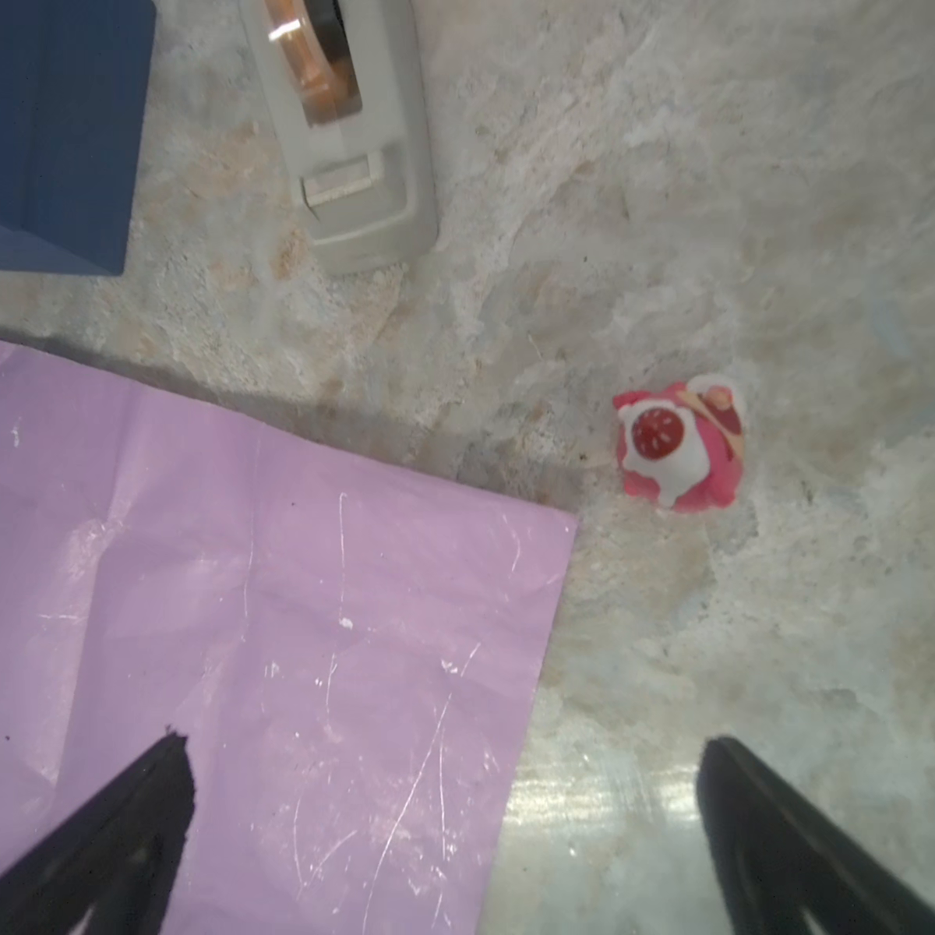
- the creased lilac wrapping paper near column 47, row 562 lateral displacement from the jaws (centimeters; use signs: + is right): -20.3
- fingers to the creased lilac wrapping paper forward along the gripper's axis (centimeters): 14.9
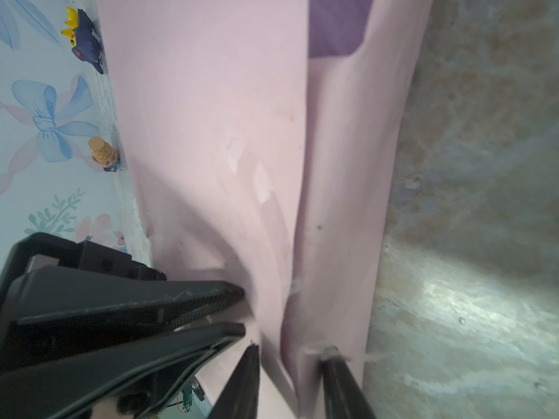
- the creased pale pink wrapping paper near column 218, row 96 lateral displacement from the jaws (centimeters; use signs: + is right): -2.2
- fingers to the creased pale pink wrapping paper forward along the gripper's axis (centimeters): 1.3
